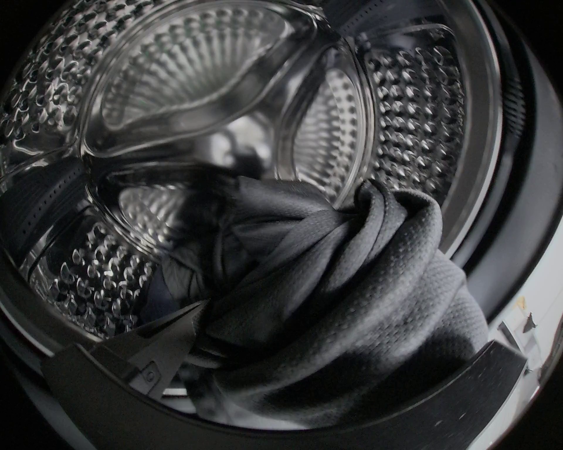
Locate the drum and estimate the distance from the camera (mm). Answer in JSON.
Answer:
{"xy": [176, 99], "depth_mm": 116}

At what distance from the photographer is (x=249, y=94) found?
13.6 centimetres

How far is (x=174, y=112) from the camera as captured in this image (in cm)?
12.4

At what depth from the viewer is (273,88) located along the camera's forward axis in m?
0.140

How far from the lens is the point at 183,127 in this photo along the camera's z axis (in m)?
0.135

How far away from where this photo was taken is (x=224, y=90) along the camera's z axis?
12.7cm

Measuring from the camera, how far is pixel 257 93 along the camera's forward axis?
0.451ft

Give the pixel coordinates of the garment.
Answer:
[352,305]

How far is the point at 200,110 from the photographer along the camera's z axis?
0.430ft

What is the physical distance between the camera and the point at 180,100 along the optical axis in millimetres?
118
